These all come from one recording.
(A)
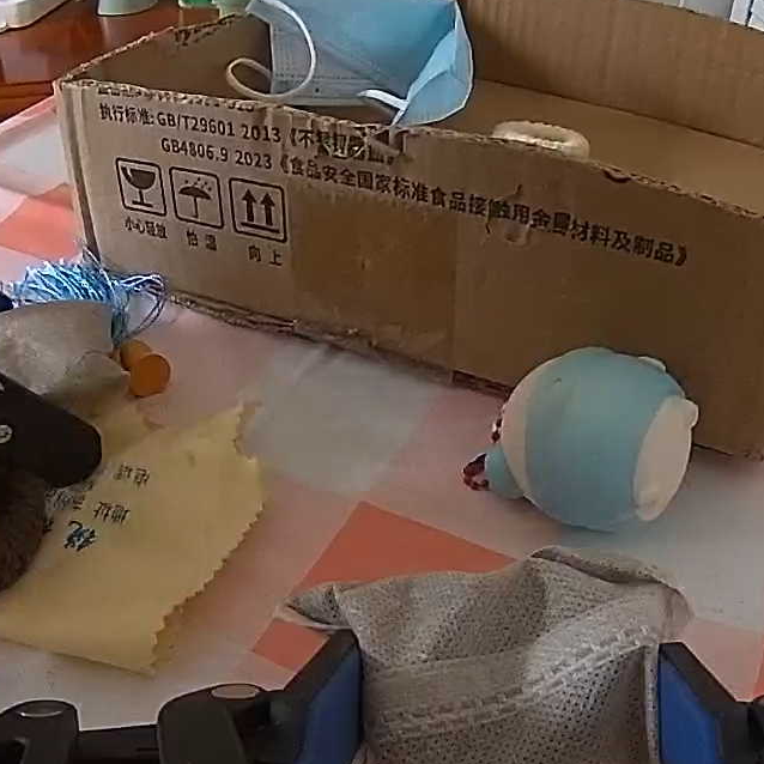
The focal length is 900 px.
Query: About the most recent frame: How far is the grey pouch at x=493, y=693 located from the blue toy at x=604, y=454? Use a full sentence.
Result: The distance of the grey pouch at x=493, y=693 from the blue toy at x=604, y=454 is about 3.5 inches.
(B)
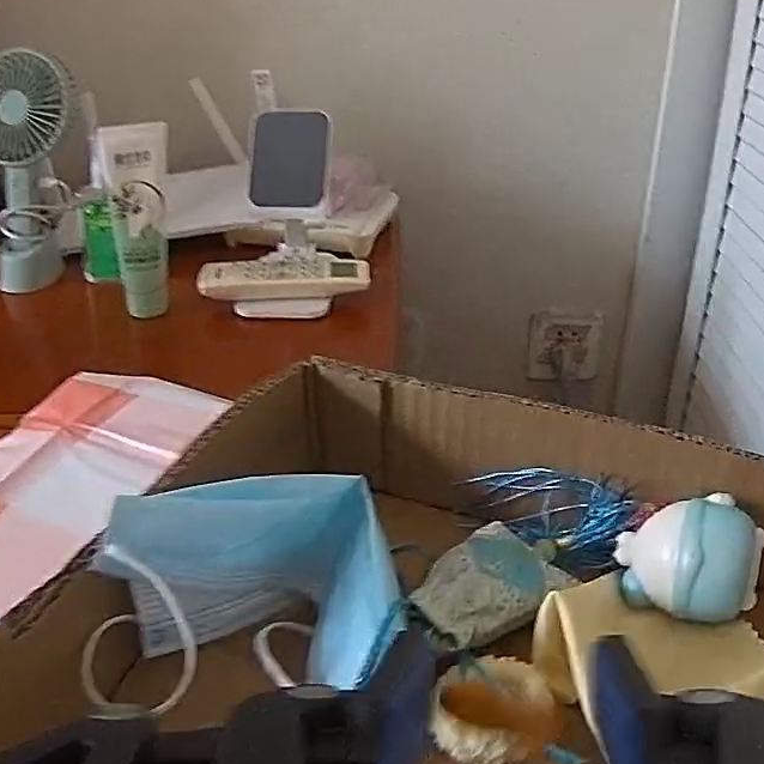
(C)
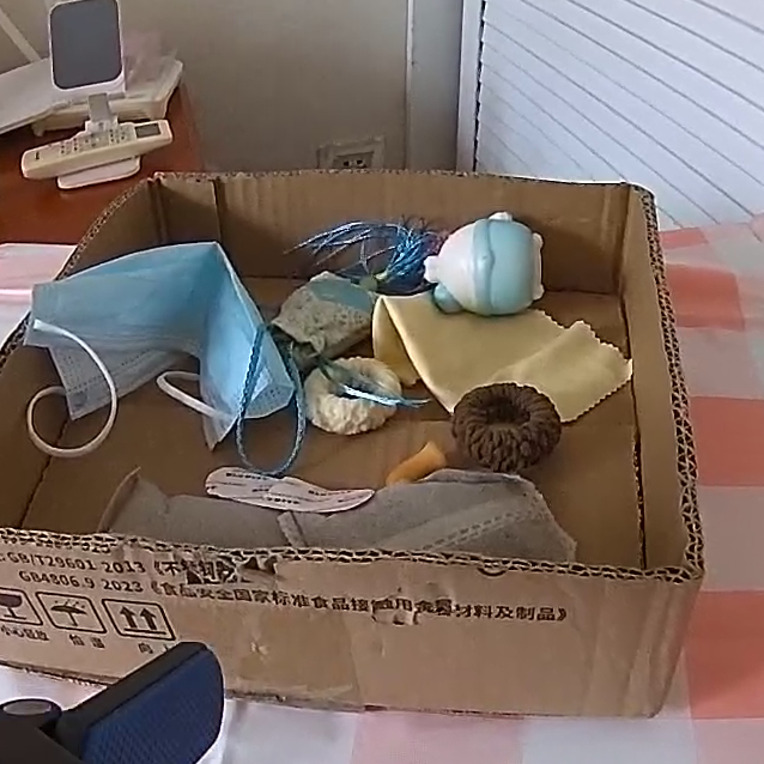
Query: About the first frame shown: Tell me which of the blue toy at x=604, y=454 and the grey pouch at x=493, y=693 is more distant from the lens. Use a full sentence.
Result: Of the two, the blue toy at x=604, y=454 and the grey pouch at x=493, y=693, the farther is the blue toy.
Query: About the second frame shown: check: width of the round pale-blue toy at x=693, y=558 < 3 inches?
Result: yes
